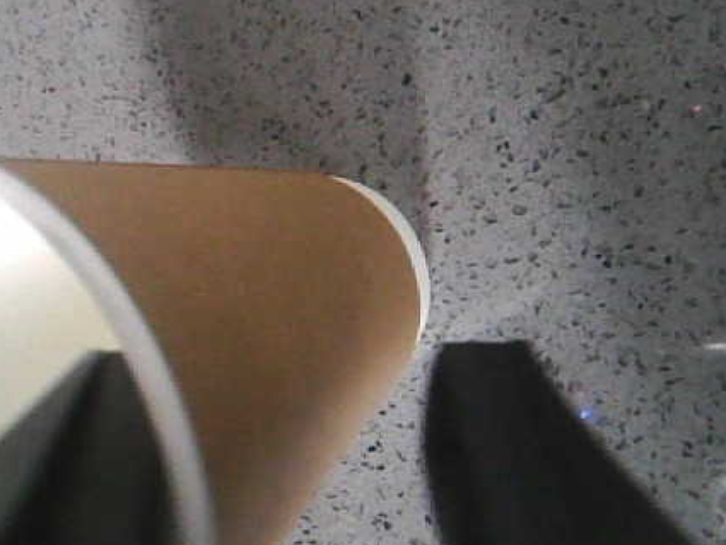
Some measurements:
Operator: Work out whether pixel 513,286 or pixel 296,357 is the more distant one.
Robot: Pixel 513,286.
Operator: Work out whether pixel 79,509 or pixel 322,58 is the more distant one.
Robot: Pixel 322,58.
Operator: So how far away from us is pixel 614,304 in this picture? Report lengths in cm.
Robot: Approximately 20.3 cm.
